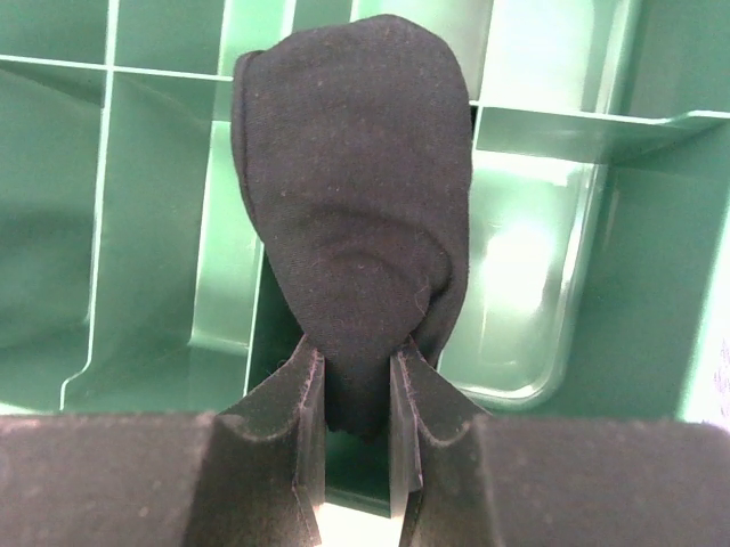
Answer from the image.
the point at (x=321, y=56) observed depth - 4 inches
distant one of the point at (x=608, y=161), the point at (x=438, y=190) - the point at (x=608, y=161)
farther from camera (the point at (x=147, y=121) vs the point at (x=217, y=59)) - the point at (x=217, y=59)
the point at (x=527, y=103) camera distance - 7 inches
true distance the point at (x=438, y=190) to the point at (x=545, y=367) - 5 inches
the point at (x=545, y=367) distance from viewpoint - 8 inches
